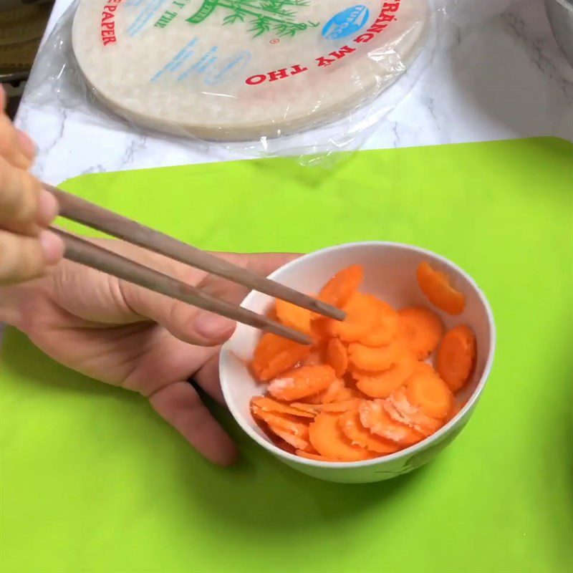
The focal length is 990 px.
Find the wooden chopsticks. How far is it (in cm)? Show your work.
Position in the image: (179, 254)
Opposite edges: (44, 185), (342, 319)
Apparent size = sqrt((342 - 44)**2 + (319 - 185)**2) = 327 px
True size ~ 12.1 cm
Depth = focal length * true size / apparent size = 990 * 12.1 / 327 = 36.6 cm
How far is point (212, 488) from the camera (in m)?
0.46
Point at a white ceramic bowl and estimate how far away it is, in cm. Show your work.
Position in the image: (390, 289)
Opposite edges: (236, 418), (474, 283)
Apparent size = sqrt((474 - 236)**2 + (418 - 283)**2) = 274 px
True size ~ 12.2 cm
Depth = focal length * true size / apparent size = 990 * 12.2 / 274 = 44.1 cm
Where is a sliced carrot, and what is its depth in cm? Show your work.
Position in the image: (457, 357)
Opposite edges: (452, 391), (462, 324)
Apparent size = sqrt((462 - 452)**2 + (391 - 324)**2) = 68 px
True size ~ 2.9 cm
Depth = focal length * true size / apparent size = 990 * 2.9 / 68 = 42.2 cm
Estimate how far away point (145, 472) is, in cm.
46.8
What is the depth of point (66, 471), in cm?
47.5
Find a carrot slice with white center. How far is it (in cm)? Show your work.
Position in the image: (301, 382)
Opposite edges: (268, 392), (334, 373)
Apparent size = sqrt((334 - 268)**2 + (392 - 373)**2) = 69 px
True size ~ 3.0 cm
Depth = focal length * true size / apparent size = 990 * 3.0 / 69 = 43.0 cm
